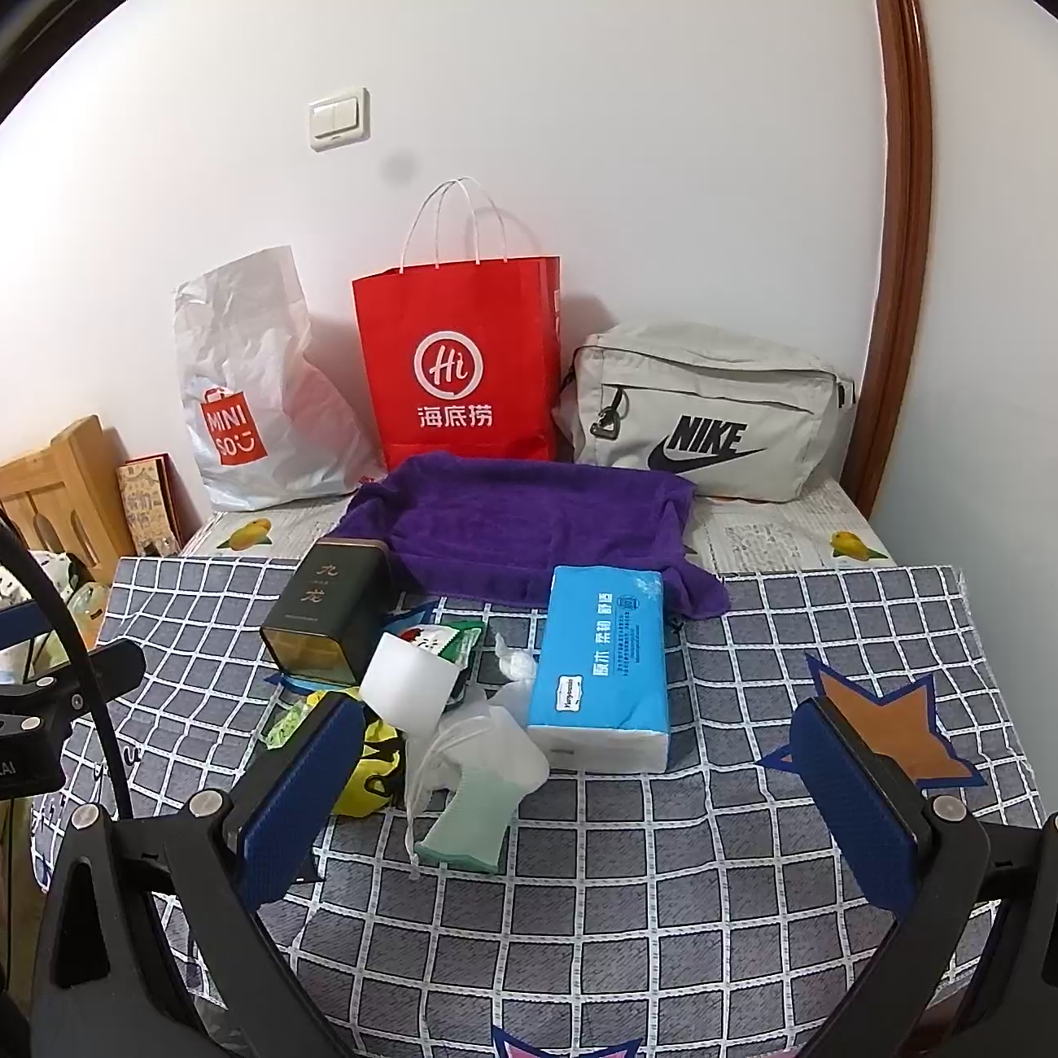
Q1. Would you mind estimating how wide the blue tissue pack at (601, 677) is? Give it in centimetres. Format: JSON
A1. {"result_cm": 8.4}

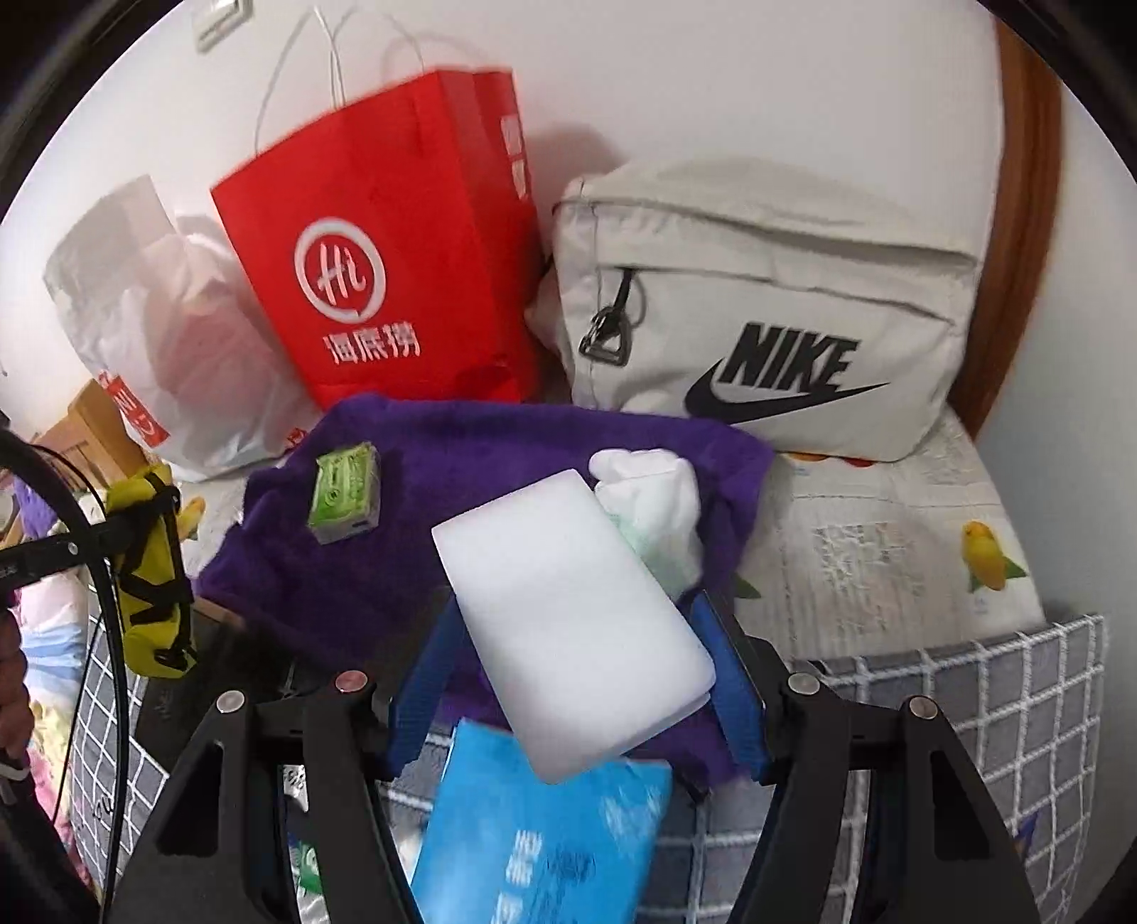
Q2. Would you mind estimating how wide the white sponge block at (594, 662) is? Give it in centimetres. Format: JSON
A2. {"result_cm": 5.0}

